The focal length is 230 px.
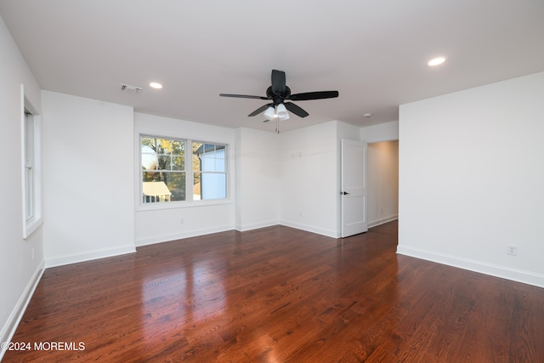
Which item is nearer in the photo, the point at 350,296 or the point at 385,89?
the point at 350,296

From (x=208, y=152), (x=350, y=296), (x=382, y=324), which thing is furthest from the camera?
(x=208, y=152)

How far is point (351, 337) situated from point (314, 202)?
3603 millimetres

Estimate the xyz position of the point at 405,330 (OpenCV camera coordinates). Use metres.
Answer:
(1.15, 1.28, 1.98)

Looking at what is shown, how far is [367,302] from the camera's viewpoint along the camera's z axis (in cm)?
242

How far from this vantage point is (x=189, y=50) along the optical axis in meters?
2.27

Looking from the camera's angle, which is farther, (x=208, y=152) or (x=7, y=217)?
(x=208, y=152)

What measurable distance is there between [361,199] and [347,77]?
326 cm

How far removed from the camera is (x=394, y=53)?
231cm

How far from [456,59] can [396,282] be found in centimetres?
261

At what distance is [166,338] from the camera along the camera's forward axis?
1.89m

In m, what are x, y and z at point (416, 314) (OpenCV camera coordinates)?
(1.39, 1.28, 2.20)

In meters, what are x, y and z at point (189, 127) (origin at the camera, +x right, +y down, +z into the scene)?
(-1.79, -1.18, 4.97)

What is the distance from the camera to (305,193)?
5.62 meters

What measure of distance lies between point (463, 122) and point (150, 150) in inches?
212

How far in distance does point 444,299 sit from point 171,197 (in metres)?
4.76

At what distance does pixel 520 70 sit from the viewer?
106 inches

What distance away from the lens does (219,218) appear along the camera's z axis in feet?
18.0

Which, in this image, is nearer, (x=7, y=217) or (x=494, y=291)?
(x=7, y=217)

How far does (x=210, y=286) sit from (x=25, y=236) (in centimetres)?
198

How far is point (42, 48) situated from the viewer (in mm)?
2227

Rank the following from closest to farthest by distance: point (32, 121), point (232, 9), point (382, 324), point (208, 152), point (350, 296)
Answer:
point (232, 9), point (382, 324), point (350, 296), point (32, 121), point (208, 152)

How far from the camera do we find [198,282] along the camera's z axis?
2879 millimetres
